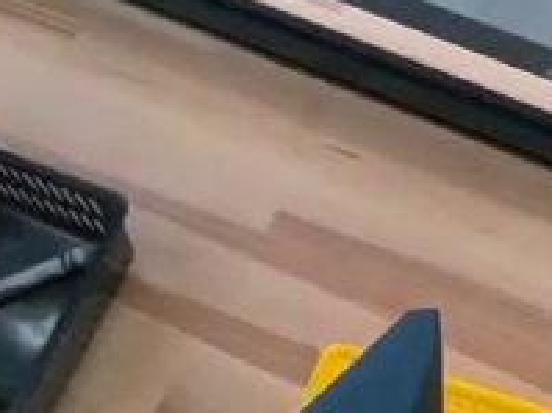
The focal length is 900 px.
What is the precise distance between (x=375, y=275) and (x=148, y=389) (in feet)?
0.38

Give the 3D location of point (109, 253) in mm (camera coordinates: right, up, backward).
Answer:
(-68, -20, -408)

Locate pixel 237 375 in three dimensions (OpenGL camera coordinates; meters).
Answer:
(-0.015, -0.076, -0.420)

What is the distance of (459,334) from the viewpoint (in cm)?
40.0

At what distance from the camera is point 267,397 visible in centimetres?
41.2

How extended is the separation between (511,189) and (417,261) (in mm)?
57

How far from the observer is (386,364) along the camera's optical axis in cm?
8.9

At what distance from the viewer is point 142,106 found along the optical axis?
0.48 meters

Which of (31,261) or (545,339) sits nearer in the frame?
(545,339)

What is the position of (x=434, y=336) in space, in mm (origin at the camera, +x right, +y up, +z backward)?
(18, -14, -98)

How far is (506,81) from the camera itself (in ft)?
1.39

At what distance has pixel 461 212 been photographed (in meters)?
0.42

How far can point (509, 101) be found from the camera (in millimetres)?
419

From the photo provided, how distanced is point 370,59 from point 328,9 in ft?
0.14

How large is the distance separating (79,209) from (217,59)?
106 millimetres

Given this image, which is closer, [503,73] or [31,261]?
[503,73]

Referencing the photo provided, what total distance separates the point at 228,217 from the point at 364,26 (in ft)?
0.39

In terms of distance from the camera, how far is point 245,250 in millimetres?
440

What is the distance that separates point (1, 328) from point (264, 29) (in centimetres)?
18.9

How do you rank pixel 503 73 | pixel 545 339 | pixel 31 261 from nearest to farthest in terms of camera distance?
1. pixel 545 339
2. pixel 503 73
3. pixel 31 261

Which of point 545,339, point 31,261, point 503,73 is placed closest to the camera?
point 545,339

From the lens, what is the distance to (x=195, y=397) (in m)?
0.42
